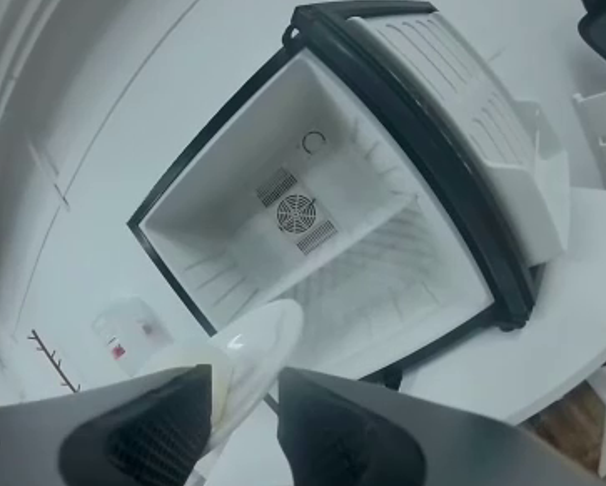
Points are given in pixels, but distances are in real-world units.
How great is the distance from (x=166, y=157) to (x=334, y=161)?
2.925 ft

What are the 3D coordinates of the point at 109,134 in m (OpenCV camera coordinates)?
(-1.002, -0.594, 1.027)

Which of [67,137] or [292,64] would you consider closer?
[292,64]

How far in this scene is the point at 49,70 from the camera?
954 millimetres

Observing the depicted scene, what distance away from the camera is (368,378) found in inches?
14.47

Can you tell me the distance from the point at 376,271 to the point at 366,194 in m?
0.162

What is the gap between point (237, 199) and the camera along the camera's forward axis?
0.550 metres

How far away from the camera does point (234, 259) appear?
0.557 m

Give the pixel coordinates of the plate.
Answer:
(256, 353)

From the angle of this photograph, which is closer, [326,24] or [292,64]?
[326,24]

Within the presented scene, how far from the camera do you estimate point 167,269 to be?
0.380 meters

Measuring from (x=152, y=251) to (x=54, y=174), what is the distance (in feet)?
5.320

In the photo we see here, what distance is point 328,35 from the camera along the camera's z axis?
0.796 feet

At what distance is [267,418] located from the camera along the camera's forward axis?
0.479 metres

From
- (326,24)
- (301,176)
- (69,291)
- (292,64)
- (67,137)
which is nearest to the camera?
(326,24)

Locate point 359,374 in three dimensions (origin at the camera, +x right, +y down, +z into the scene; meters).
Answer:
(0.093, 0.201, 0.369)

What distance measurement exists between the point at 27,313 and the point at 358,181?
306.8 centimetres

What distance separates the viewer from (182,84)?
0.935 metres
